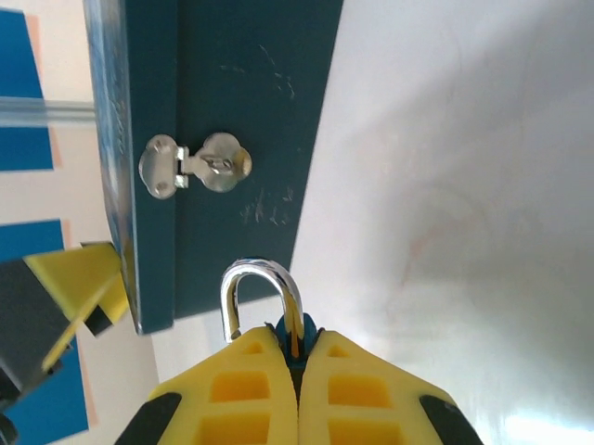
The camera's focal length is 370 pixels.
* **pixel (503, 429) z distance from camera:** 0.098 meters
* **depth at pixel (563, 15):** 0.075 meters
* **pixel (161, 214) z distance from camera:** 0.131 meters
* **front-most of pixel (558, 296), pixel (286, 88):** pixel (558, 296)
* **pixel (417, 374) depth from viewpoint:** 0.122 meters
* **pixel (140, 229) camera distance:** 0.130 meters
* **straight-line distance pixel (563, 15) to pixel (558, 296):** 0.061 meters
